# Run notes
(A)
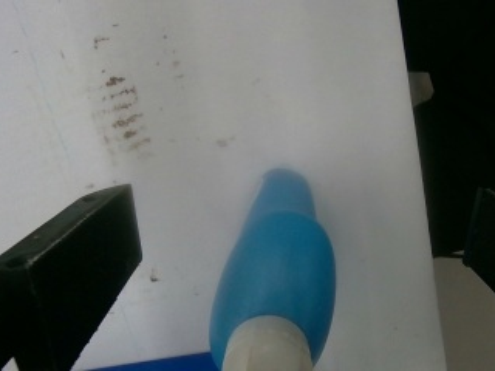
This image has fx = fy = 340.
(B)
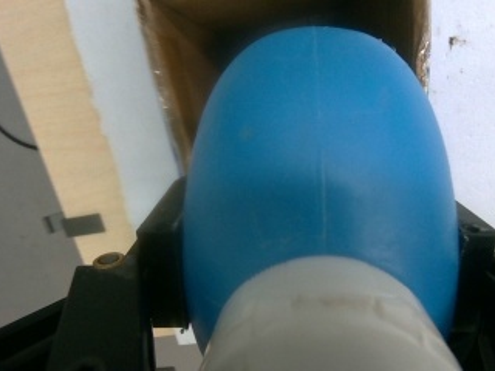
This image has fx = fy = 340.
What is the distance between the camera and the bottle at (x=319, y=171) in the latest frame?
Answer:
6.6 cm.
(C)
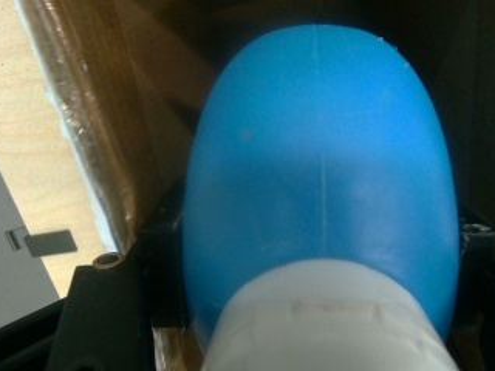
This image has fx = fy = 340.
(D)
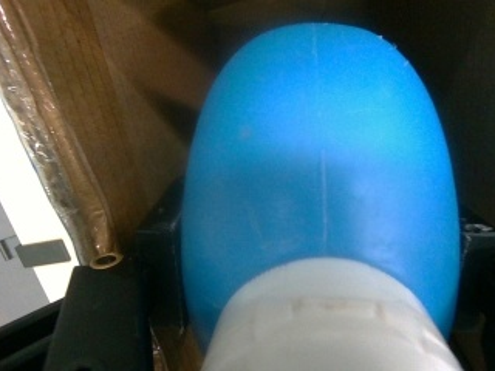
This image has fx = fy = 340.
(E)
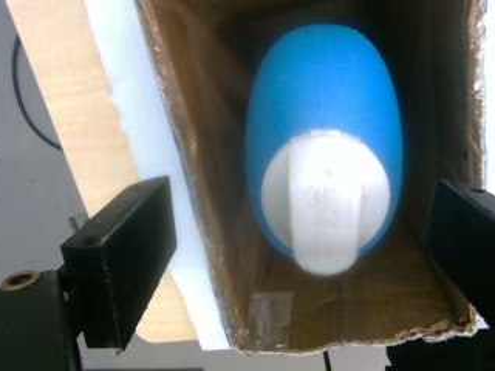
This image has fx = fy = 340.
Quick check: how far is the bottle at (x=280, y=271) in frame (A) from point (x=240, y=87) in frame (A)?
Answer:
18.4 cm.
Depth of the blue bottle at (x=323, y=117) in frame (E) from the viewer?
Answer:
9.4 cm.
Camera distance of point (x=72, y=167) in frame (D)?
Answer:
5.8 cm.
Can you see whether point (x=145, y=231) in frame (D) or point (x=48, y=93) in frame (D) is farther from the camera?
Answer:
Point (x=145, y=231) in frame (D).
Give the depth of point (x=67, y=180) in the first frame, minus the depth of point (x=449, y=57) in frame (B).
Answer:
5.2 cm.
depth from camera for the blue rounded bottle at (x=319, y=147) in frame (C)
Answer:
6.4 cm.
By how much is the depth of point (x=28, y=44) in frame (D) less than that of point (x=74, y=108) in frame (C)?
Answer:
2.1 cm.
